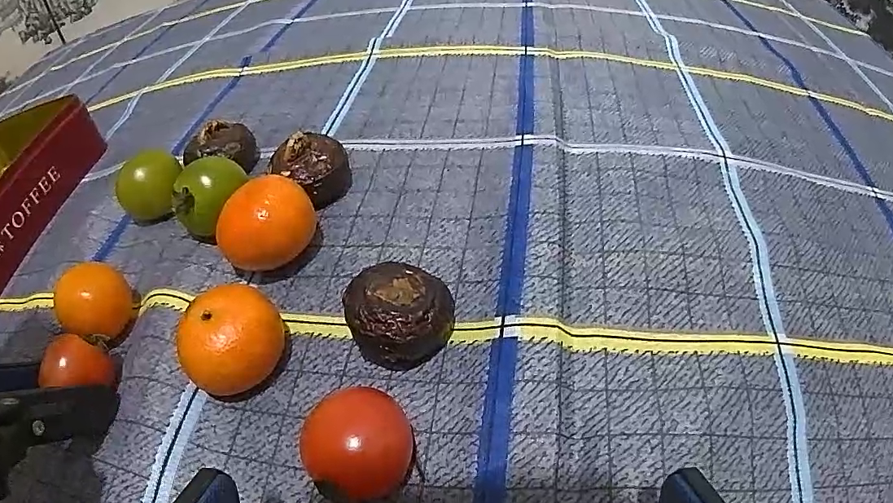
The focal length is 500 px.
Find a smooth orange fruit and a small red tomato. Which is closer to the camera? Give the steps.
Smooth orange fruit: pixel (229, 330), depth ~ 14.6 cm
Small red tomato: pixel (355, 441), depth ~ 12.3 cm
Compare the depths: 12.3 < 14.6
Answer: small red tomato
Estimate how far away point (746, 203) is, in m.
0.195
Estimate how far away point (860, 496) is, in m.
0.117
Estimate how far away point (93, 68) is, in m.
0.437
